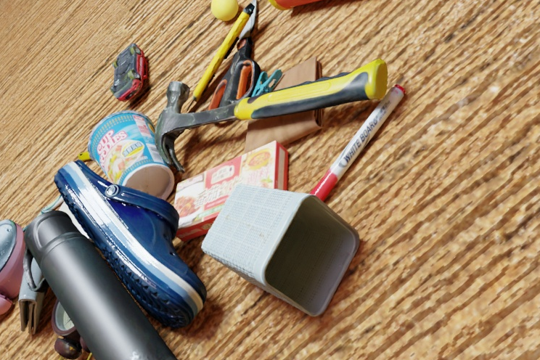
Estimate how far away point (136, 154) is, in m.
0.82
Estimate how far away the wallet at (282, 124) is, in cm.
78.3
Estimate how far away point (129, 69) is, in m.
1.04
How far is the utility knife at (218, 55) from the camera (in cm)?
91.0
